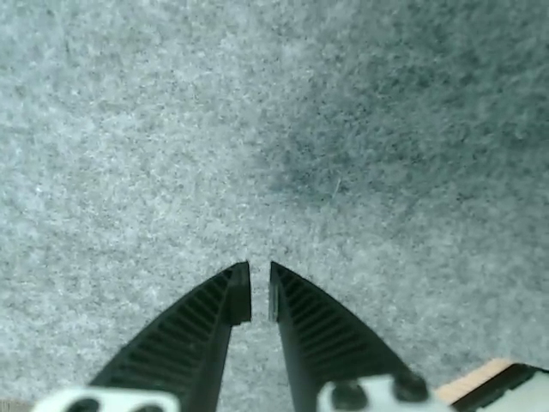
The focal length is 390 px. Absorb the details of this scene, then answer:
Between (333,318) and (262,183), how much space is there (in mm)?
65

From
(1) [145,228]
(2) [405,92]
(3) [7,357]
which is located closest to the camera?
(2) [405,92]

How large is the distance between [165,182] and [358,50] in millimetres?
86

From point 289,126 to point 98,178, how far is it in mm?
78

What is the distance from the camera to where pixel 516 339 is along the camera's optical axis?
0.16m

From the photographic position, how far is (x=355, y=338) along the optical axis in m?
0.09

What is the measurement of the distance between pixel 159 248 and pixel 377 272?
92 millimetres

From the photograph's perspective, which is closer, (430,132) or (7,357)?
(430,132)

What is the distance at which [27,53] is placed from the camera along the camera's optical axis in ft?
0.46

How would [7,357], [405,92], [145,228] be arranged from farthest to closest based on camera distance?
[7,357]
[145,228]
[405,92]

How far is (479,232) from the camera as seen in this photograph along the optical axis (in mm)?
151

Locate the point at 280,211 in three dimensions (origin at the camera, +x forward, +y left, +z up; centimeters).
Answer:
(15.4, -0.3, -0.2)

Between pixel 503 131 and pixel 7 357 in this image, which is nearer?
pixel 503 131

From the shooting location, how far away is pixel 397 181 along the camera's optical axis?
0.482 feet

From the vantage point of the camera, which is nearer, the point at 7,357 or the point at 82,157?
the point at 82,157

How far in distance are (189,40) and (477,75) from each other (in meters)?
0.10

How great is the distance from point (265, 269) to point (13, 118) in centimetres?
11.4

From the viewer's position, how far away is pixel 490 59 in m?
0.13

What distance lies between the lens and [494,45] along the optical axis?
0.13m

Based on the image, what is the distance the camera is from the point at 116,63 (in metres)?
0.14

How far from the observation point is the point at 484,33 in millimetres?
128

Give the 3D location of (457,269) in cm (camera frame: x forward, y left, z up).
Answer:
(15.7, -7.5, -2.6)

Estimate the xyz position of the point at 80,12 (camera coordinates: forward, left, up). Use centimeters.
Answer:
(13.3, 6.6, 6.7)
